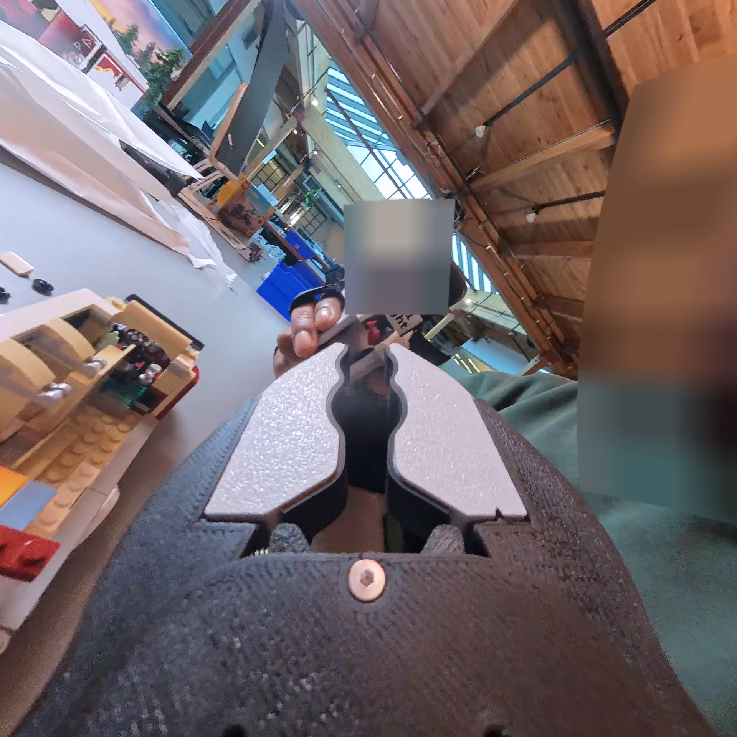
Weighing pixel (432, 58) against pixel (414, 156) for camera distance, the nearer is pixel (432, 58).
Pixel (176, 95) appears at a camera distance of 4.05 m.
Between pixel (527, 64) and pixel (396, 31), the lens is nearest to pixel (527, 64).
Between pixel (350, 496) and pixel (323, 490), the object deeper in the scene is pixel (350, 496).
